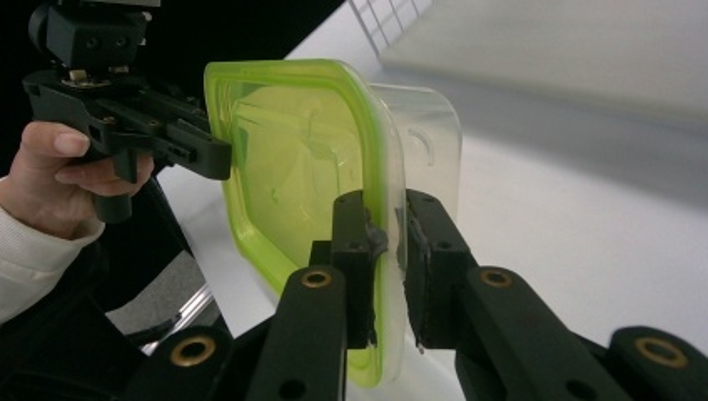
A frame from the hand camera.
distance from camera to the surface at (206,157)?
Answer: ~0.206 m
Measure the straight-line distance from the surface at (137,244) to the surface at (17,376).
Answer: ~0.898 m
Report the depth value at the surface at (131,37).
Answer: ~0.239 m
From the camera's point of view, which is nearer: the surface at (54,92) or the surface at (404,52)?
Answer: the surface at (54,92)
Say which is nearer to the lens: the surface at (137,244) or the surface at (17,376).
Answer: the surface at (17,376)
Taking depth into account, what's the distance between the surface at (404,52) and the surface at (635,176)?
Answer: ~0.239 m
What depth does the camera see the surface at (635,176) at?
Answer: ~0.202 m
